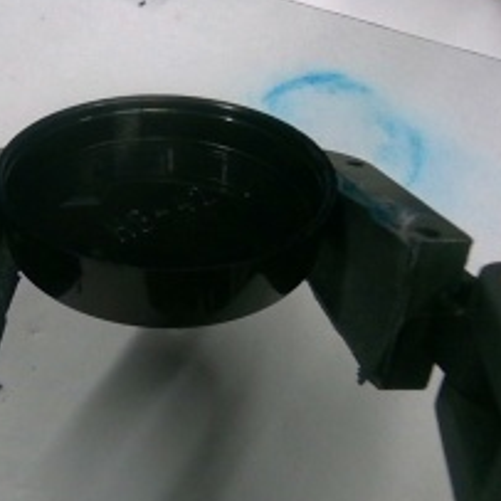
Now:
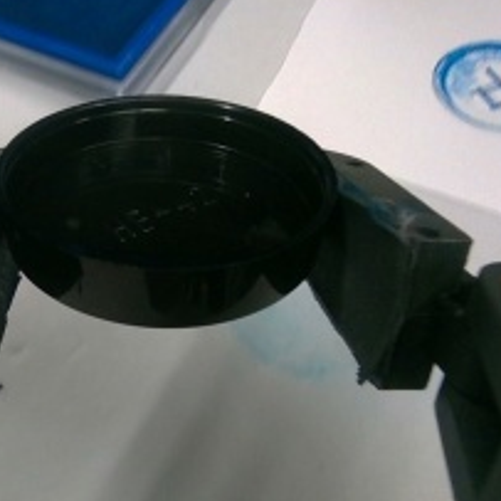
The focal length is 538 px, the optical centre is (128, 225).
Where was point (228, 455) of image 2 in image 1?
hidden
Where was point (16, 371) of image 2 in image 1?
hidden
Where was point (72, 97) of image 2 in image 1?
out of view
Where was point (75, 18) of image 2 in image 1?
out of view
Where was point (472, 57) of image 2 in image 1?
out of view
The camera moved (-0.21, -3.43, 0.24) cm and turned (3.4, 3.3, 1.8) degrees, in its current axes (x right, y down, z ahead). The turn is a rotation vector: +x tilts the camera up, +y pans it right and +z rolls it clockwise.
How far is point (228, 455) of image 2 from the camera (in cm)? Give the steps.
Match in image 1: hidden, so can't triangulate
Depth: about 13.2 cm
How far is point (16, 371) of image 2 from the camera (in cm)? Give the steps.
Match in image 1: hidden, so can't triangulate
Depth: about 14.9 cm
